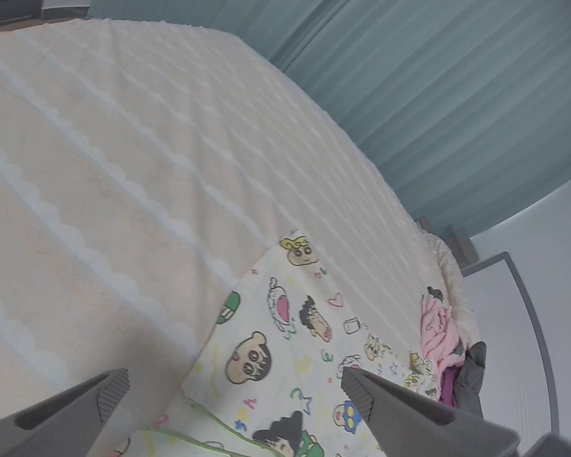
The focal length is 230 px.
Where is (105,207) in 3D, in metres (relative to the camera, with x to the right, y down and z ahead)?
(-0.149, -0.023, 0.155)

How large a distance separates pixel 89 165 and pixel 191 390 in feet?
0.713

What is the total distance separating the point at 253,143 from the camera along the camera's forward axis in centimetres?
39.0

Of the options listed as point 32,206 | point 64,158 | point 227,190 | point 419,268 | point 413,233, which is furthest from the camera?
point 413,233

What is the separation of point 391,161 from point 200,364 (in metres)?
1.530

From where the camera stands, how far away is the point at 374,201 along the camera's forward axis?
2.487 ft

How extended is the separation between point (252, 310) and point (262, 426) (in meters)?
0.104

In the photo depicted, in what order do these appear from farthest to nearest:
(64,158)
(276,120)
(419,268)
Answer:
(419,268), (276,120), (64,158)

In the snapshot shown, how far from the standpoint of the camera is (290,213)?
1.143ft

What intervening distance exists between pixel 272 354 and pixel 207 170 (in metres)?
0.222

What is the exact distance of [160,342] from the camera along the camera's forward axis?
0.441 ft

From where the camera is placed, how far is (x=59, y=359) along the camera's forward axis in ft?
0.262

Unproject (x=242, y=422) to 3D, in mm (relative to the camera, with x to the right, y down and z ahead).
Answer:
(-27, 151, 138)

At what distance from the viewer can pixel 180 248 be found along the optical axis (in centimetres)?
18.7

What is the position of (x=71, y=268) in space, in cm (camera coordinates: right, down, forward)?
(-14.8, 2.4, 11.4)

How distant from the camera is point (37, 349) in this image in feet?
0.237

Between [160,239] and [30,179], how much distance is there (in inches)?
5.10

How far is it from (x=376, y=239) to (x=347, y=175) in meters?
0.217

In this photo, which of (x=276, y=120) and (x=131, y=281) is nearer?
(x=131, y=281)

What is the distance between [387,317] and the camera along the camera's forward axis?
0.423m

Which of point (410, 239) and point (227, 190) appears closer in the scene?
point (227, 190)

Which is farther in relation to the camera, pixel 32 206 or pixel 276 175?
pixel 276 175

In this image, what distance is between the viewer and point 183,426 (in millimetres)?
108
